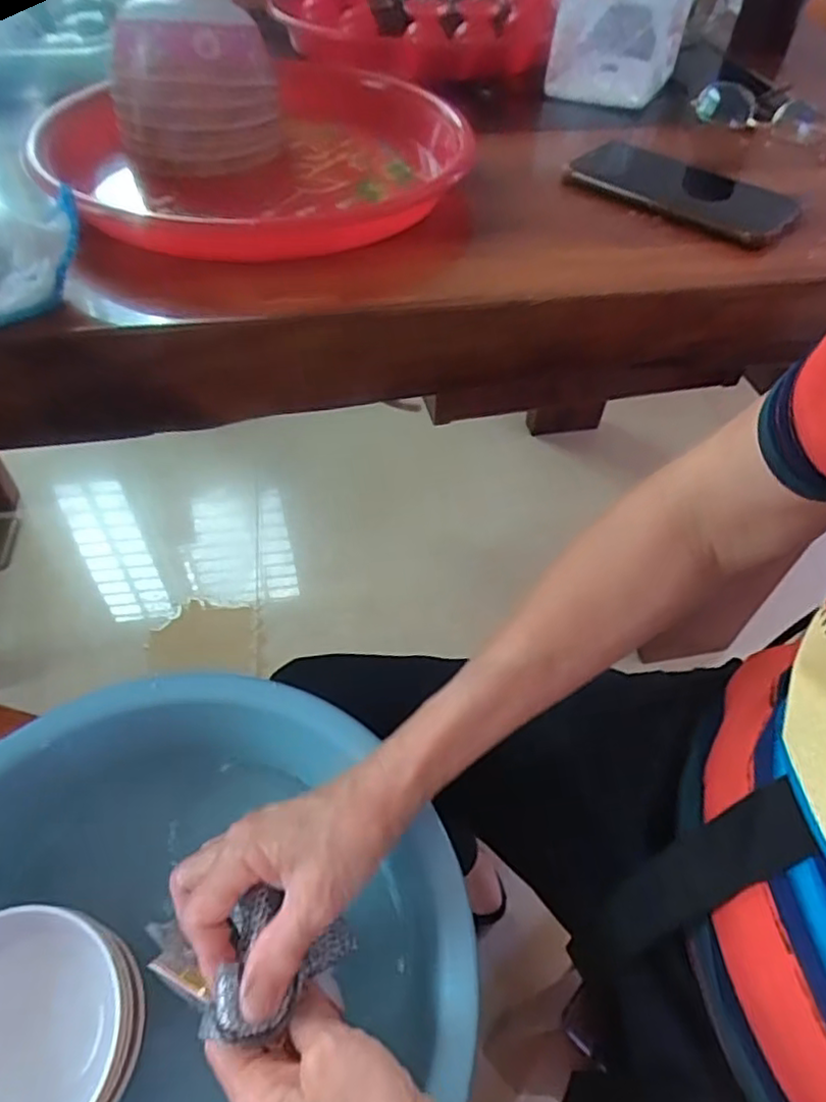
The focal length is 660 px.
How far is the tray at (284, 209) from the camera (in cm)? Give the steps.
Opposite edges: (40, 186), (473, 131)
Real size ≈ 30.5 cm
Size in pixels = √((473 - 40)² + (186 - 131)²) = 436 px
Distance from the camera = focal length · real size / size in pixels = 660 · 30.5 / 436 = 46.2 cm
